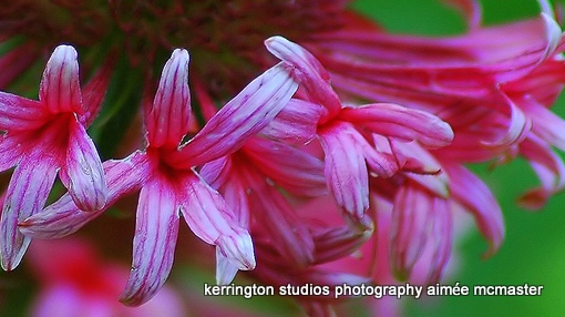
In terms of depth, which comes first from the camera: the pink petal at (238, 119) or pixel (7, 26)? the pink petal at (238, 119)
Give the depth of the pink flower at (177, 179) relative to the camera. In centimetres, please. around 11.3 centimetres
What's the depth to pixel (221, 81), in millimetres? around 136 millimetres
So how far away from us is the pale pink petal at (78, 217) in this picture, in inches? around 4.2 inches
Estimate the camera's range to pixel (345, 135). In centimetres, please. around 11.5 centimetres
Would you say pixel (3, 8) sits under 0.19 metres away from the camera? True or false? true
